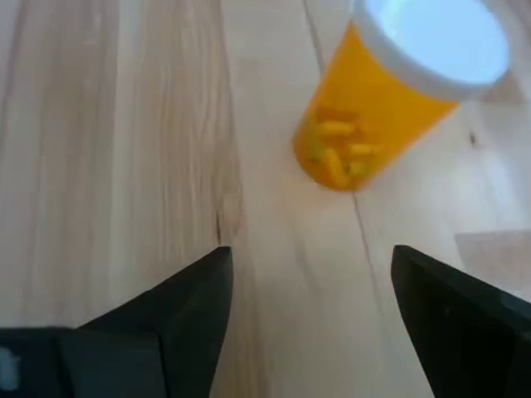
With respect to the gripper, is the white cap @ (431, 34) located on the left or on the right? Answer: right
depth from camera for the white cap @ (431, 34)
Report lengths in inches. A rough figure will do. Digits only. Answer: 4
